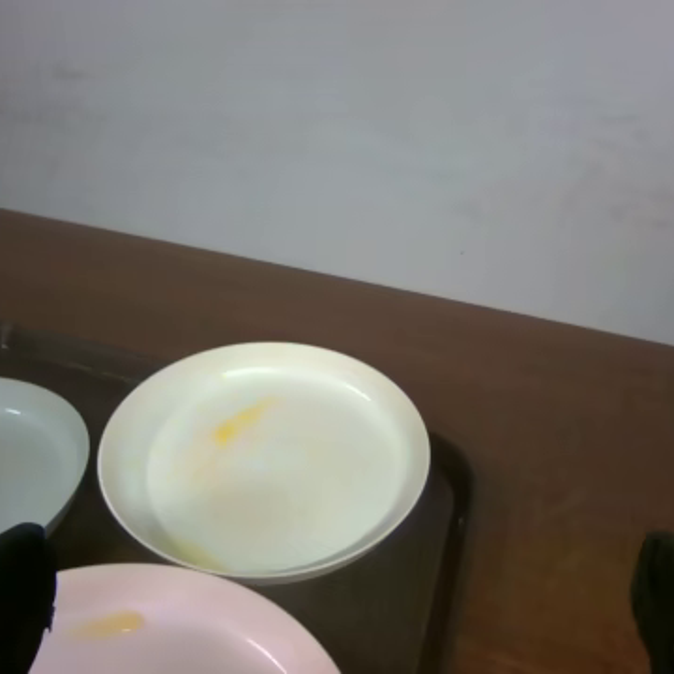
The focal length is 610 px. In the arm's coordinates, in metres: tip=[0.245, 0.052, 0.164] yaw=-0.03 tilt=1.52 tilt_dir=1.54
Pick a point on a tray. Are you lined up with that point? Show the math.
Tray: at (373, 609)
Spot straight below the gripper: below the image
Gap right in the image ≈ 0.029 m
Gap up in the image ≈ 0.131 m
Image right, in the arm's axes = (cos(yaw), sin(yaw)) = (cos(-0.03), sin(-0.03)) = (1.000, -0.030)
Image up, in the arm's axes = (-sin(yaw), cos(yaw)) = (0.030, 1.000)
Move = gap right × image right + gap up × image up = 0.029 × (1.000, -0.030) + 0.131 × (0.030, 1.000) = (0.033, 0.130) m
New position = tip + move = (0.245, 0.052) + (0.033, 0.130) = (0.278, 0.182) m
Distance to move = √(0.033² + 0.130²) = 0.134 m
Lined up (within 0.02 m)? 0.134 ≥ 0.02, so no
